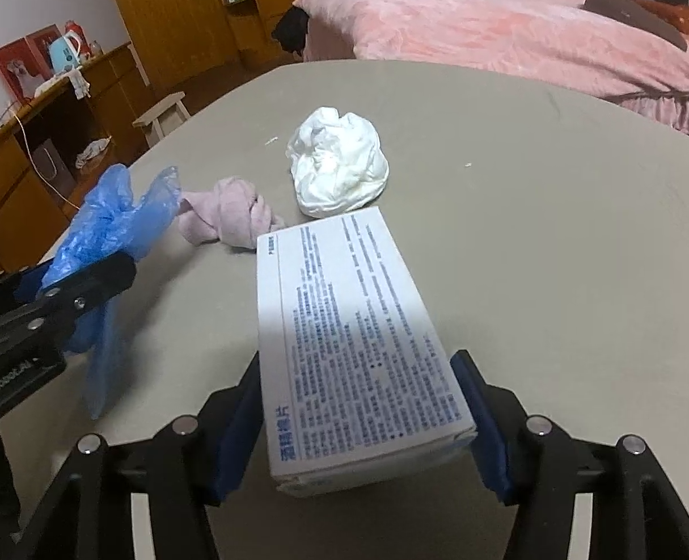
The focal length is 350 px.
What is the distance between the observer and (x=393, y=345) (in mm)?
99

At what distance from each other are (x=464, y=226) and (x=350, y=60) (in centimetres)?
34.0

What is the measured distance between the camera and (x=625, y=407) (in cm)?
9.6

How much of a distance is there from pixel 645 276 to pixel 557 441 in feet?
0.412

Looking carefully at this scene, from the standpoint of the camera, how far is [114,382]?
155 millimetres

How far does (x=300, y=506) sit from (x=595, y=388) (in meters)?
0.121

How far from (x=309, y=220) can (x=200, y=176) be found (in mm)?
135

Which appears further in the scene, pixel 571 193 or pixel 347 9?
pixel 347 9

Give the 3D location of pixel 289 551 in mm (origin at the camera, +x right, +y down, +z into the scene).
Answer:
(-21, 96, 95)

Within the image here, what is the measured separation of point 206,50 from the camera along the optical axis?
263.4cm

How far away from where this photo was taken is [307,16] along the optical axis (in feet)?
4.026

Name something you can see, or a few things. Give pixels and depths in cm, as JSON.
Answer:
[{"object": "table", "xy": [559, 219], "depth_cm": 16.1}]

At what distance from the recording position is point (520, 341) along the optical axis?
12.7cm

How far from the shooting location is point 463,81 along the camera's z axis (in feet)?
0.947

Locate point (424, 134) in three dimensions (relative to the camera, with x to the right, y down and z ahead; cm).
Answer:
(5.8, -10.7, 23.4)

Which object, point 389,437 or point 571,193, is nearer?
point 389,437

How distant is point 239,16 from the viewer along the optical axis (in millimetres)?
2257

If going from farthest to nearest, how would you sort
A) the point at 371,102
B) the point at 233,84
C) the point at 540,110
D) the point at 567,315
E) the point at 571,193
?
the point at 233,84
the point at 371,102
the point at 540,110
the point at 571,193
the point at 567,315
